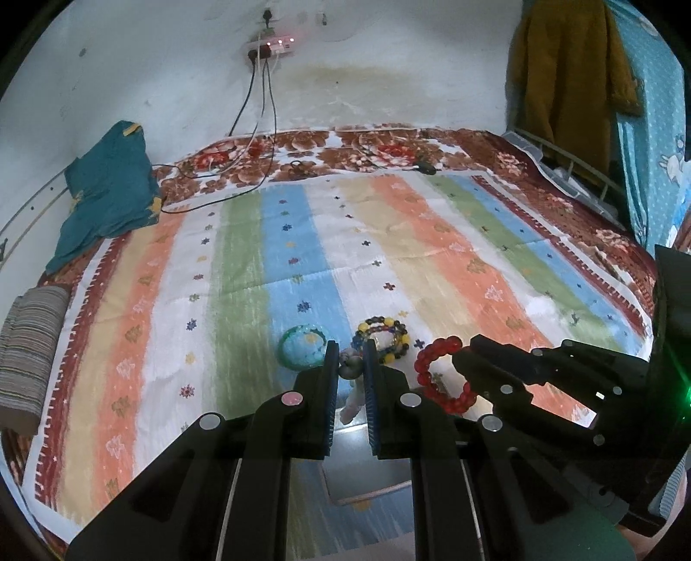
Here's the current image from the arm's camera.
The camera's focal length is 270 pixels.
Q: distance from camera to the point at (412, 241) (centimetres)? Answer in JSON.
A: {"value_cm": 53.4}
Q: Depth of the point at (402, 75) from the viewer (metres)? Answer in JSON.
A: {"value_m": 0.821}
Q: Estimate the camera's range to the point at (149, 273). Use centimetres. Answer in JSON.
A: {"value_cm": 44.4}
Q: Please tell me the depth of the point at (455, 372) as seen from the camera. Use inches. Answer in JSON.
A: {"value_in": 12.7}
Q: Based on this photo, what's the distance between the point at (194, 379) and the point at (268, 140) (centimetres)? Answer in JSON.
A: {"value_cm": 88.9}
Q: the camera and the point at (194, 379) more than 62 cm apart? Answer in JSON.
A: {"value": false}
